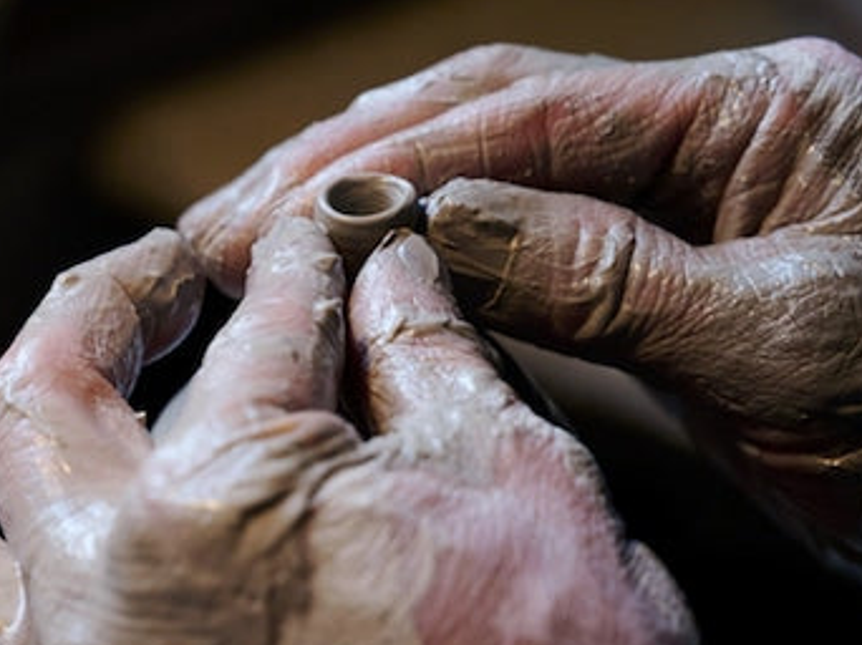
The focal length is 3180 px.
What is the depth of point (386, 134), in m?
0.581
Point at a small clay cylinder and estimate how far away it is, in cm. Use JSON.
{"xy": [364, 212], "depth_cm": 55.4}
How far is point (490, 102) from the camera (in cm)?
58.0
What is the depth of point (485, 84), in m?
0.594
